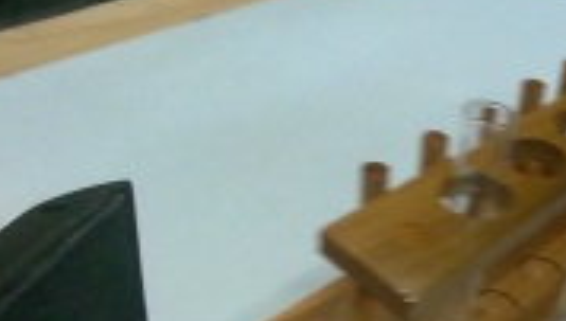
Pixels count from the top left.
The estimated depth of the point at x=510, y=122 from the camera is 0.19 metres.
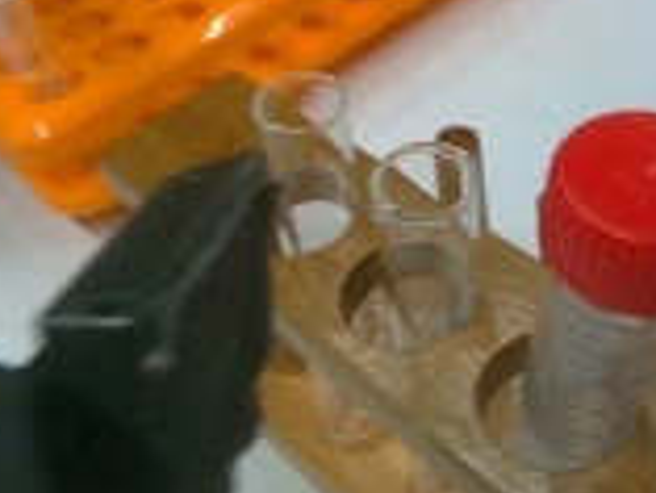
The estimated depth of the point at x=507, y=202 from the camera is 0.27 metres.
